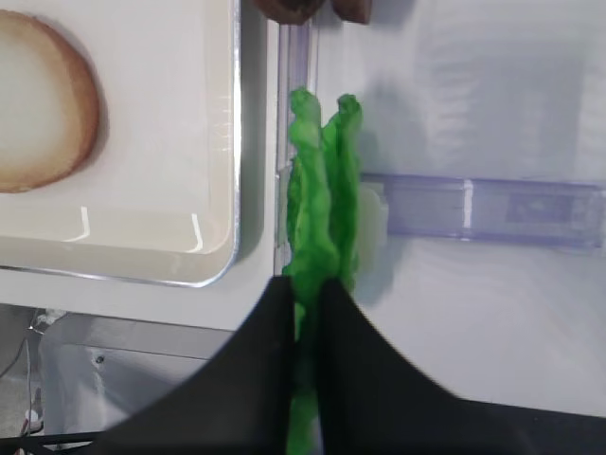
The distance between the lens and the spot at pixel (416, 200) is 9.7 inches.
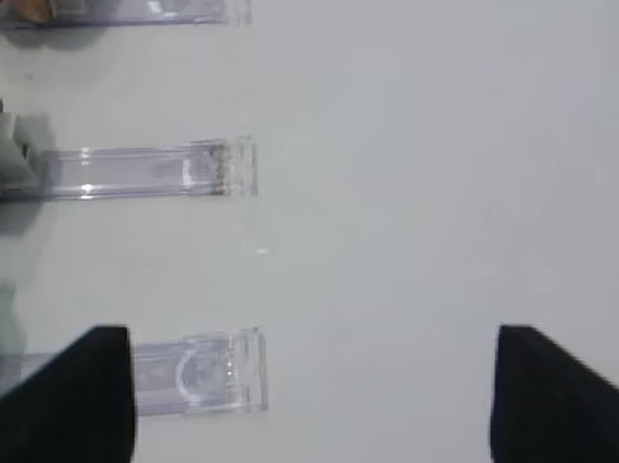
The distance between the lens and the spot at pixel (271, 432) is 13.0 inches.
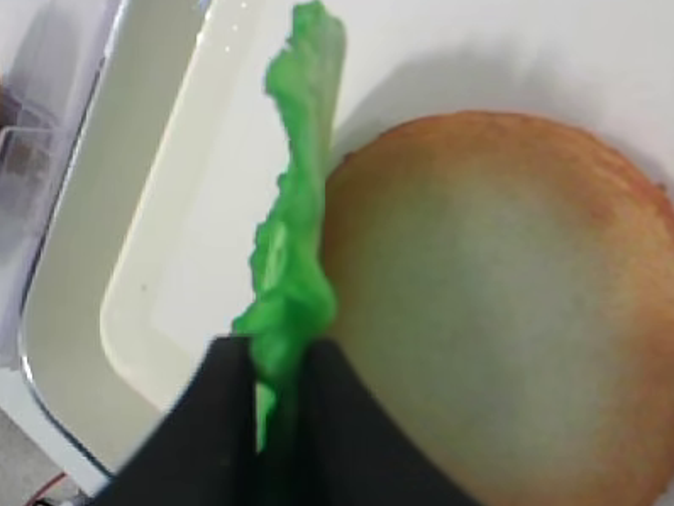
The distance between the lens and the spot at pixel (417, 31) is 7.9 inches.
